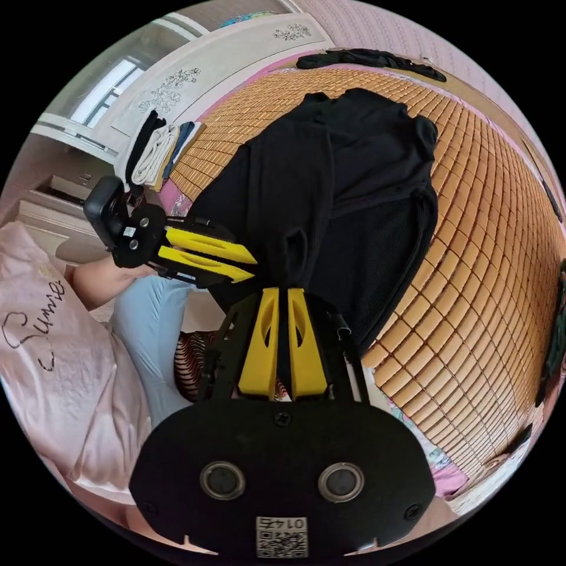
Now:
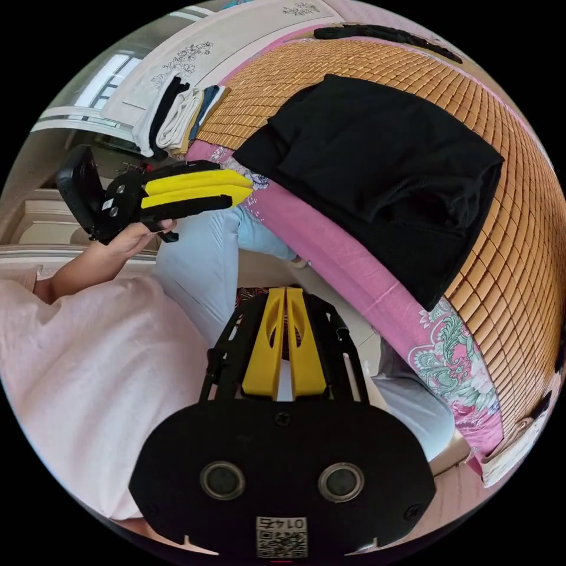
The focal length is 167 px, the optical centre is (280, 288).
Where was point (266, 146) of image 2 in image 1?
[212, 204]
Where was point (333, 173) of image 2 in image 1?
[256, 244]
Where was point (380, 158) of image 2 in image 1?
[305, 224]
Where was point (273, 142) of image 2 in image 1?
[218, 201]
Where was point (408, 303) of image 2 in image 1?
hidden
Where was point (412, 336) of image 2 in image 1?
hidden
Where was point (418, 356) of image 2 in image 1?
hidden
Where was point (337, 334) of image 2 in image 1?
on the gripper
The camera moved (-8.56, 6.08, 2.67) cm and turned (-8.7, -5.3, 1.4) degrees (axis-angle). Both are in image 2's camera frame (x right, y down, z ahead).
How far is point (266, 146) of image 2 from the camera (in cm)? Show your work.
Same point in image 1: (212, 204)
Lens distortion: too large to triangulate
Depth by eye ≈ 24.5 cm
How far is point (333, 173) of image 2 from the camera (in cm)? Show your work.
Same point in image 1: (256, 244)
Lens distortion: too large to triangulate
Depth by eye ≈ 18.5 cm
